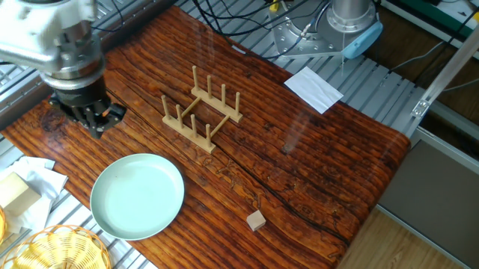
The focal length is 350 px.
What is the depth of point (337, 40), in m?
0.884
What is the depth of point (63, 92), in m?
0.492
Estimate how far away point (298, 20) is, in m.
0.979
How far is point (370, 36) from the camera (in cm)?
85.5
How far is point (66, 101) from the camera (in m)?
0.509
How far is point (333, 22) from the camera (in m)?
0.842
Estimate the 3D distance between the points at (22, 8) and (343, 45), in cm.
71.3
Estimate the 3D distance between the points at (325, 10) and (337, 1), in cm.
13.2
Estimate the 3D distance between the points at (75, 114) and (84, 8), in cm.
20.6
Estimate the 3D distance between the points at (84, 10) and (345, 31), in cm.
61.1
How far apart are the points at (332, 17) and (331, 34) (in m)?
0.055
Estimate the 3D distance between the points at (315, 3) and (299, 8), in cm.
5.7
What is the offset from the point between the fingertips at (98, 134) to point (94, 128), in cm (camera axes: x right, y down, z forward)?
0.7, -0.9, -3.4
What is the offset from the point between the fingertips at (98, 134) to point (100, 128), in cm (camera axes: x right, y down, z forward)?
1.6, -1.0, -3.0
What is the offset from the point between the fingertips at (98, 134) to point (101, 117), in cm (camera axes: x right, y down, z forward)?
2.1, -2.8, -4.0
